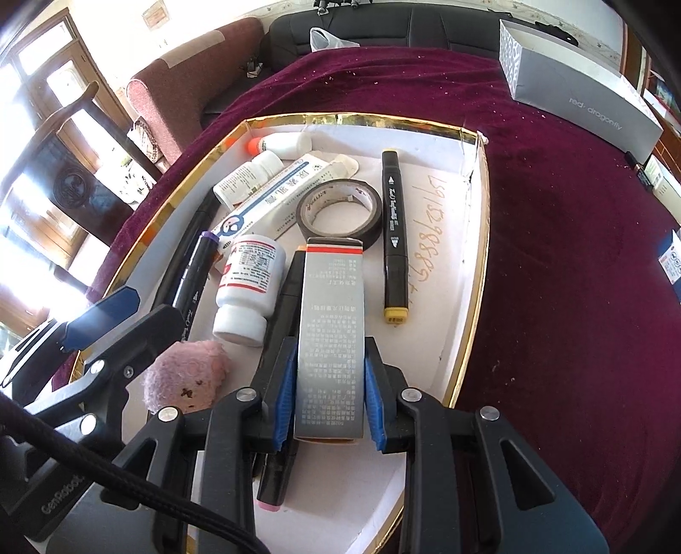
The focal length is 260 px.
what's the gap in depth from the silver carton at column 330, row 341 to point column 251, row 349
About 45 millimeters.
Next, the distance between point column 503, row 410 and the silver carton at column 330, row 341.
About 106 millimeters.
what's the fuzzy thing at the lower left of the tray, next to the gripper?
a pink fluffy ball with a little face
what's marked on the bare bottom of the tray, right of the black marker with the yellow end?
handwritten orange-brown numbers
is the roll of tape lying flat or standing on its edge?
lying flat
